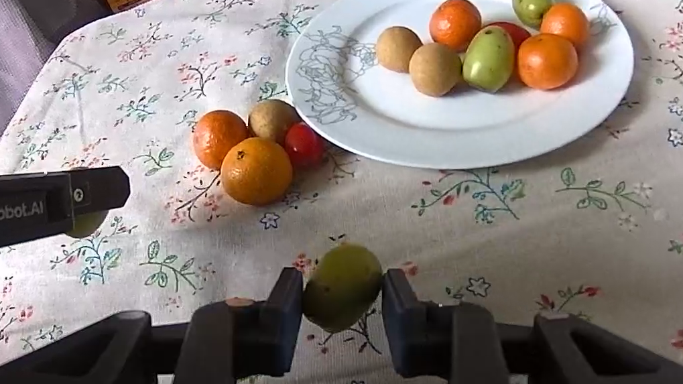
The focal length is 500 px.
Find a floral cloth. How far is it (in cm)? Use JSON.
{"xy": [581, 222], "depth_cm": 19.5}
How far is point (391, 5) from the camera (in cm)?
34.0
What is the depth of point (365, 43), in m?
0.320
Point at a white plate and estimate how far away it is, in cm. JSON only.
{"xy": [480, 129], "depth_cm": 24.1}
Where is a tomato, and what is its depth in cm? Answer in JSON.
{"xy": [304, 145], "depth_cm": 25.0}
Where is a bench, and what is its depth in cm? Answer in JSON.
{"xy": [681, 283], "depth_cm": 16.0}
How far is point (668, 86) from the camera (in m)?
0.230
